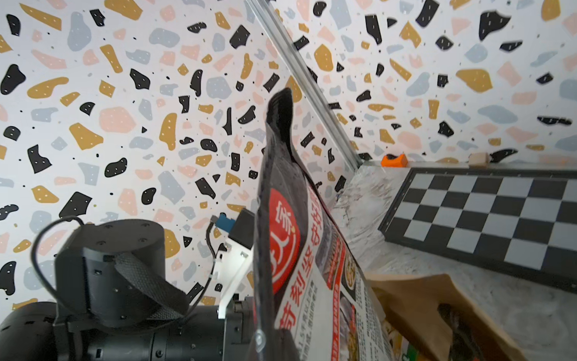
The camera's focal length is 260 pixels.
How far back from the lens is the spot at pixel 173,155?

Depth: 57.0 cm.

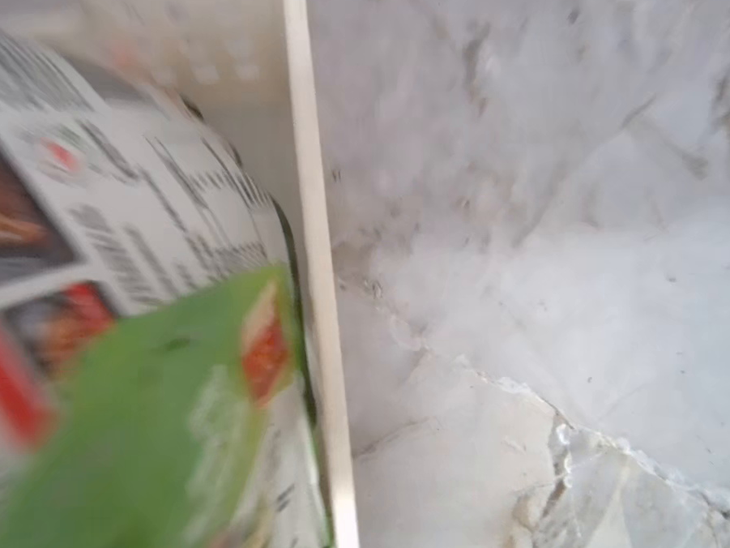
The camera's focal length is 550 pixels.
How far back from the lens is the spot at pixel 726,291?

Depth: 22.9 cm.

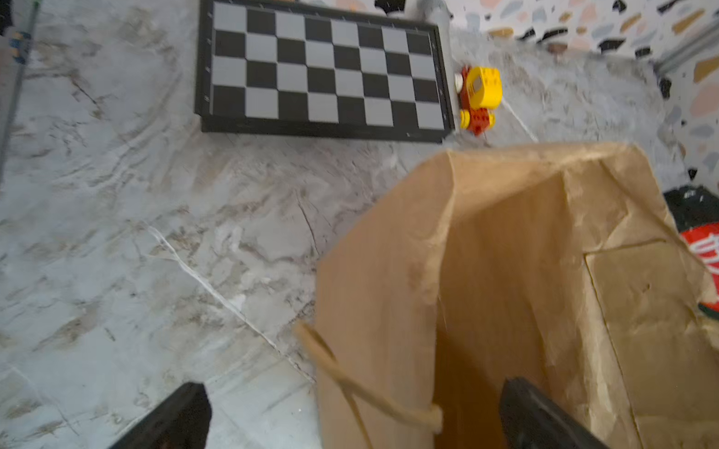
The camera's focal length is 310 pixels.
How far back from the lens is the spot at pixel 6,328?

Depth: 31.0 cm.

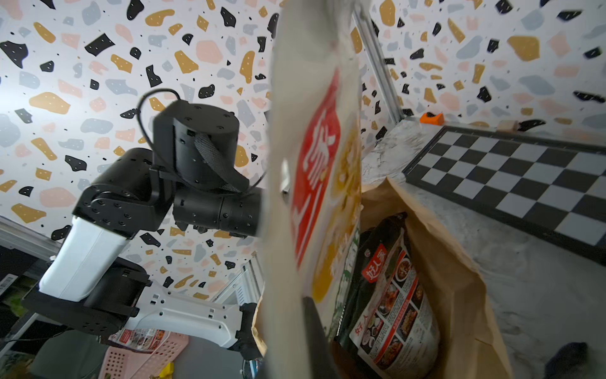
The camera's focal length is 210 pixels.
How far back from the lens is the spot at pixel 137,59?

Depth: 49.6 cm.

